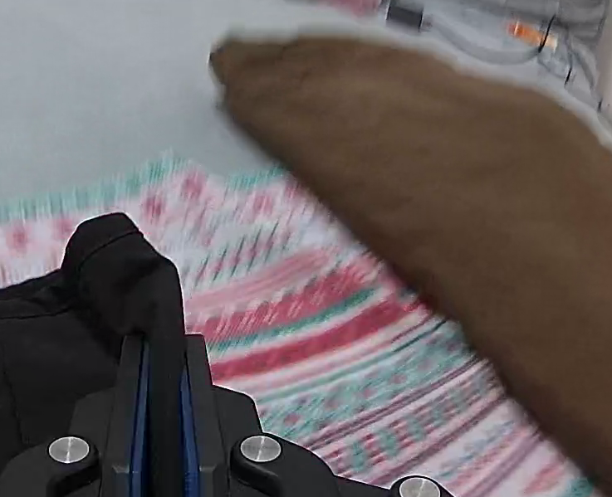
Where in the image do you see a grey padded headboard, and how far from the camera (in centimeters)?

not visible

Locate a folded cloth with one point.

[539, 281]

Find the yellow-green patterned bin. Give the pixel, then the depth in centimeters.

no yellow-green patterned bin in view

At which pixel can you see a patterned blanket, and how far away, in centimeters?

[332, 364], 25.9 cm

